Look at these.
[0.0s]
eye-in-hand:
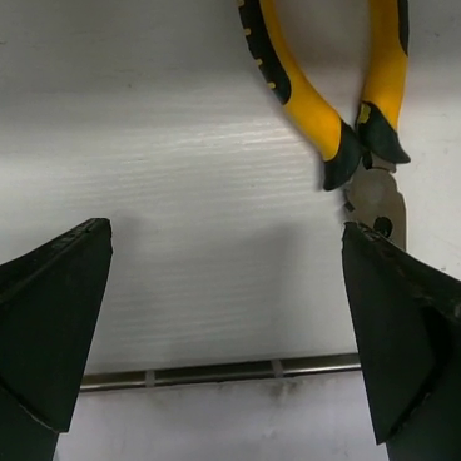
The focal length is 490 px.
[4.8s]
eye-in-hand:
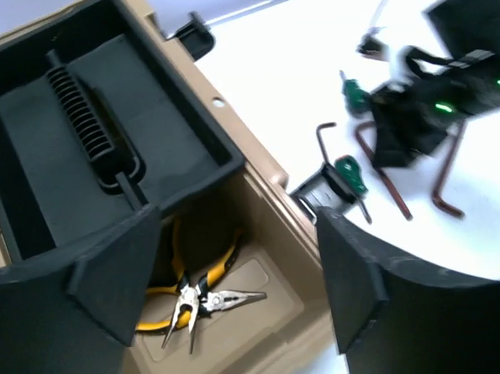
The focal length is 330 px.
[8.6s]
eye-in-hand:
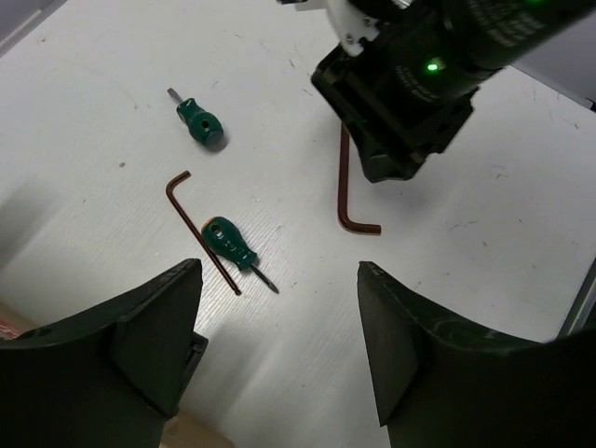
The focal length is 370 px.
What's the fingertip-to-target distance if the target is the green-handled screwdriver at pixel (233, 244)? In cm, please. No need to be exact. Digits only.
21
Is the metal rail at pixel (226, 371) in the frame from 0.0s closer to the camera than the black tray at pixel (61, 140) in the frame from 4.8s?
Yes.
